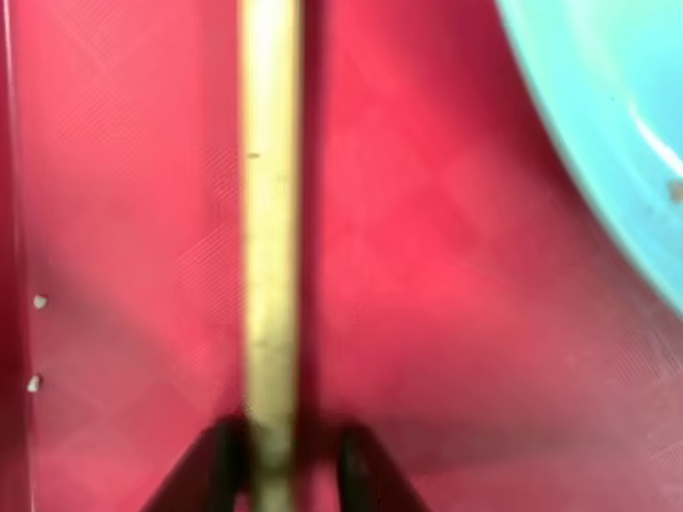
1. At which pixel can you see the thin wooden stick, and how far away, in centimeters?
<268, 187>, 7.9 cm
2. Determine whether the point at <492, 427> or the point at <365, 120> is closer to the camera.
point at <365, 120>
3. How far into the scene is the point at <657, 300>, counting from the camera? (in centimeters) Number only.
9.6
